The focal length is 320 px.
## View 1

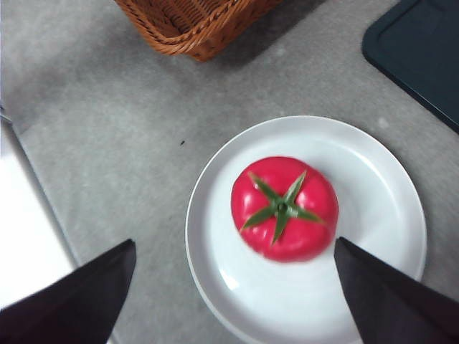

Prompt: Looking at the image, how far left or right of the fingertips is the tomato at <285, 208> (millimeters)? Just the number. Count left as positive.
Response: -33

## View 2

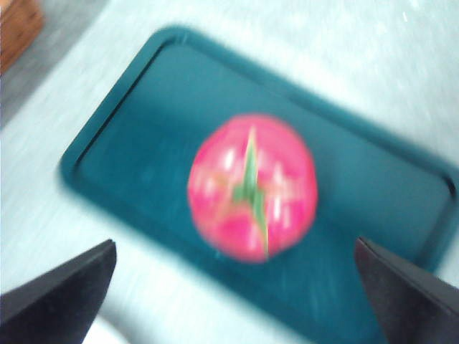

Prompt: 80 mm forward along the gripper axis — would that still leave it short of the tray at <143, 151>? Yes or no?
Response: Yes.

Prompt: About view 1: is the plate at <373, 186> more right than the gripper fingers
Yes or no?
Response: Yes.

